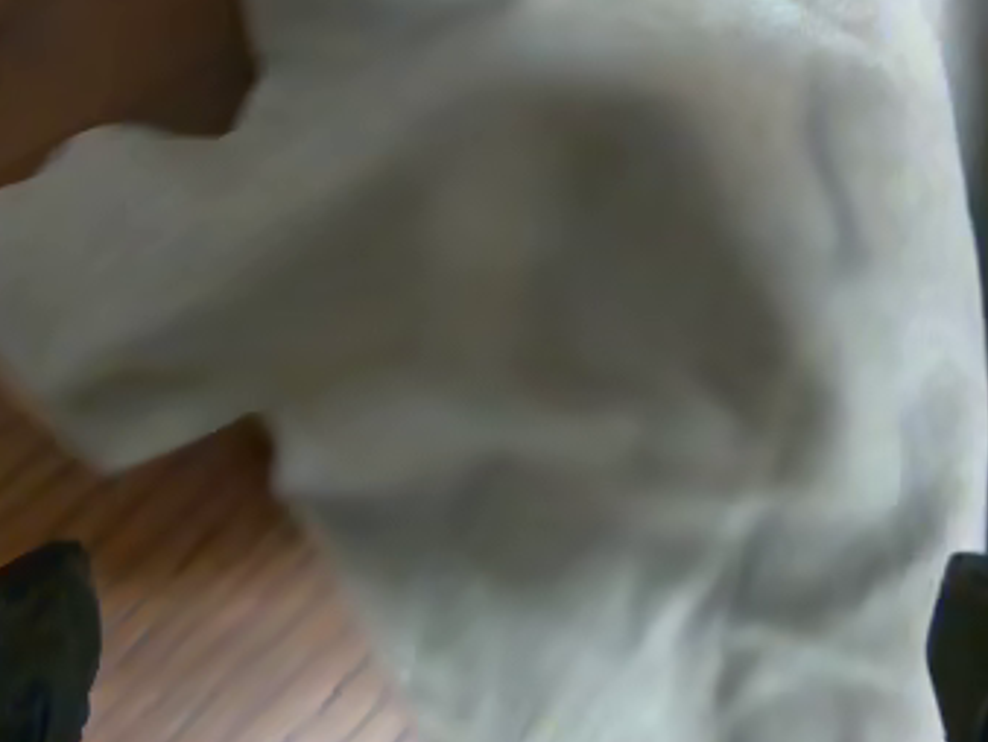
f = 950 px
What move in the gripper's own frame would carry the fingertips to the shorts at (612,255) in centimeters? Format: JSON Use signs: + is right and up and forward. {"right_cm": 1.1, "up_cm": 3.0, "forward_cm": 2.5}
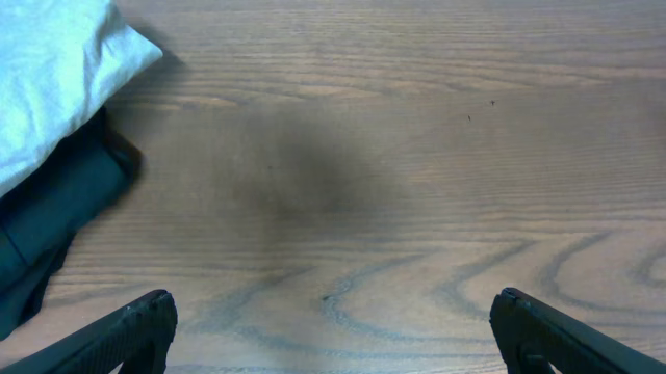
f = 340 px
What move in the gripper's own frame would carry the fingertips to the shorts at (47,77) in centimeters? Format: JSON Positive means right and up and forward. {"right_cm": -19.5, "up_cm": 4.0, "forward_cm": 16.5}
